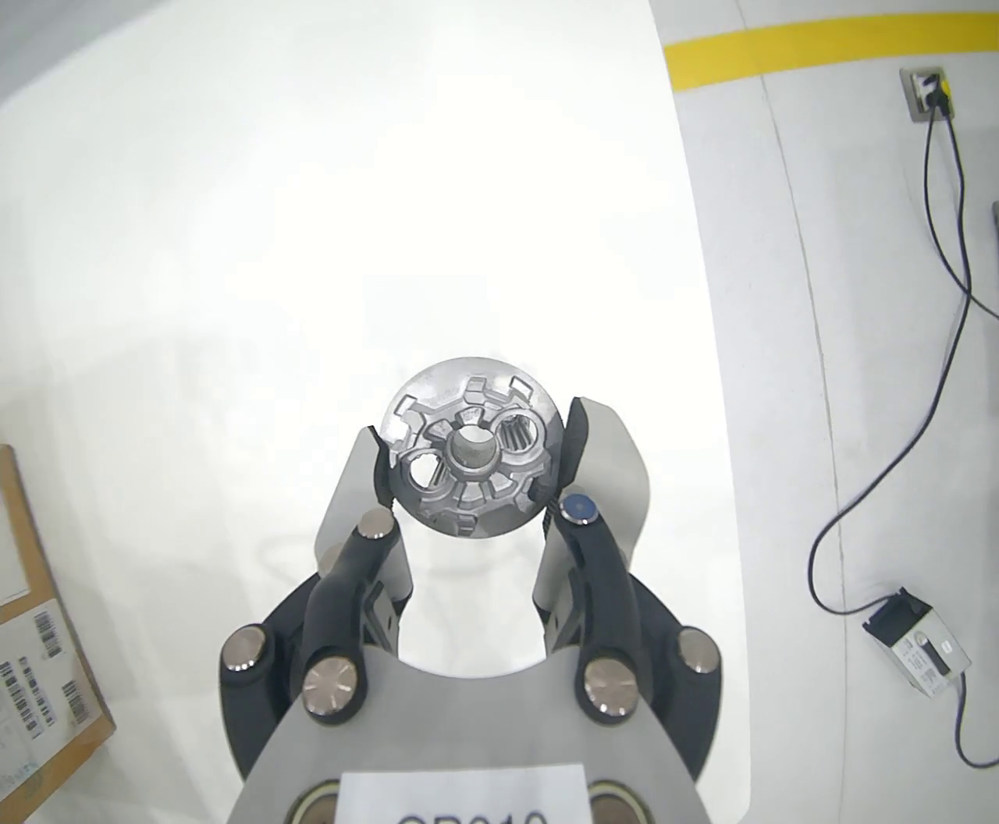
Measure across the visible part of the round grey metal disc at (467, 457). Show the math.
Physical size ≈ 5.1 cm
Endpoints: (458, 535), (480, 358)
Size in the image = √((480 − 458)² + (535 − 358)²) = 178 px
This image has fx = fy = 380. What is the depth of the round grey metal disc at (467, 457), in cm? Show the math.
Depth = focal length × physical size / size in the image = 380 × 5.1 / 178 = 10.9 cm
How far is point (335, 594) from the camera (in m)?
0.072
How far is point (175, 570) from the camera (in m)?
0.235
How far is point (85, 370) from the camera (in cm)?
21.5
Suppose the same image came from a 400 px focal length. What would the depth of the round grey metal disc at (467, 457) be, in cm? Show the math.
Depth = focal length × physical size / size in the image = 400 × 5.1 / 178 = 11.5 cm
